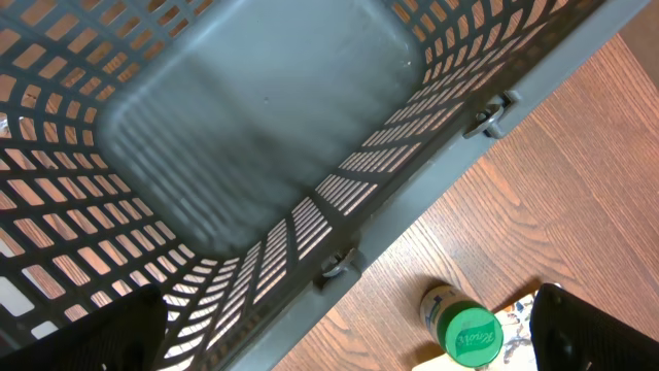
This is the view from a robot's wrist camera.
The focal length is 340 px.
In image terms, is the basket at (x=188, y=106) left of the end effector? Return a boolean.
true
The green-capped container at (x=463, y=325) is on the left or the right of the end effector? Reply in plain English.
Relative to the end effector, the green-capped container at (x=463, y=325) falls on the right.
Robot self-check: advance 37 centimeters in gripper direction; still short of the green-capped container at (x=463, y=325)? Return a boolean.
false
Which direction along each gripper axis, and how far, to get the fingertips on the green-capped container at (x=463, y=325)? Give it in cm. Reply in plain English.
In gripper coordinates, the offset from the fingertips to the green-capped container at (x=463, y=325) is 14.3 centimeters right, 21.8 centimeters down and 18.4 centimeters forward.
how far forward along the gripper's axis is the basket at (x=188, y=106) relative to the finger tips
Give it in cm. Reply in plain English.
The forward offset of the basket at (x=188, y=106) from the gripper's fingertips along the tool axis is 31.9 centimeters.
